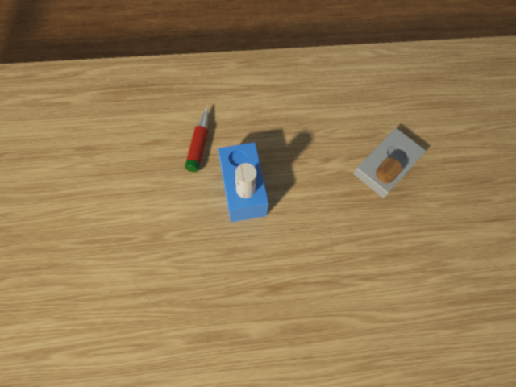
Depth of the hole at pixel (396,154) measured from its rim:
0.4 centimetres
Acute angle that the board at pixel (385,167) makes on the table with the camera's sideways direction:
46 degrees
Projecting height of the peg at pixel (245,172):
4.1 centimetres
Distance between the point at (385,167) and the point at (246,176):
16.7 centimetres
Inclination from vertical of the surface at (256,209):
1 degree
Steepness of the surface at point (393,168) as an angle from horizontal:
0 degrees
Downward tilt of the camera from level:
68 degrees
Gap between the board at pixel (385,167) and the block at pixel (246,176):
11.4 centimetres
